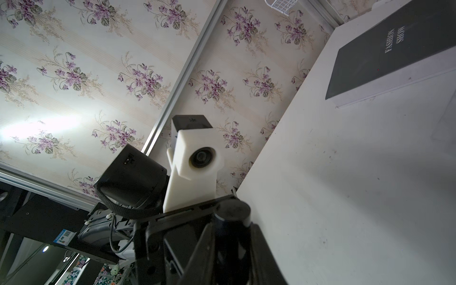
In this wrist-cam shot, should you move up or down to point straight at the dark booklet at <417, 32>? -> up
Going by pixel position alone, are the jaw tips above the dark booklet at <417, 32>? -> no
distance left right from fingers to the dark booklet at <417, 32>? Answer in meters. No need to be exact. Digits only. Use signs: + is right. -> +0.32
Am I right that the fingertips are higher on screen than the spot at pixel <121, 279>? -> yes
